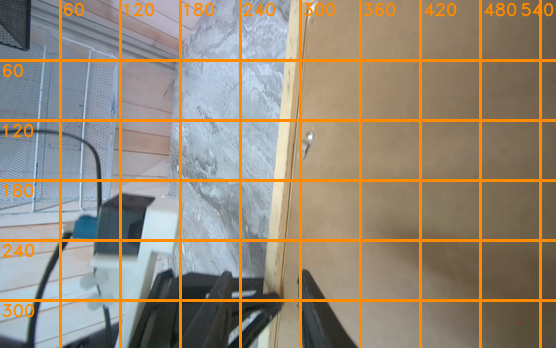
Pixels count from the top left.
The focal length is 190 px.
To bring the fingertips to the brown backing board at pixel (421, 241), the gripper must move 83 millimeters right, 12 millimeters up and 12 millimeters forward.
